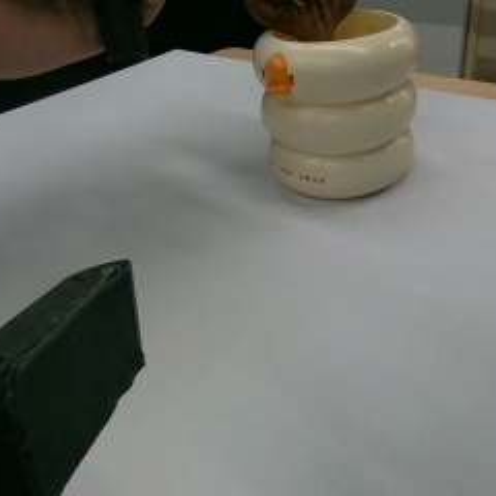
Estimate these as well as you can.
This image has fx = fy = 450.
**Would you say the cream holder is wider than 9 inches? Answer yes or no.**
No.

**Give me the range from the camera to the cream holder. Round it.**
The camera is 10 inches from the cream holder.

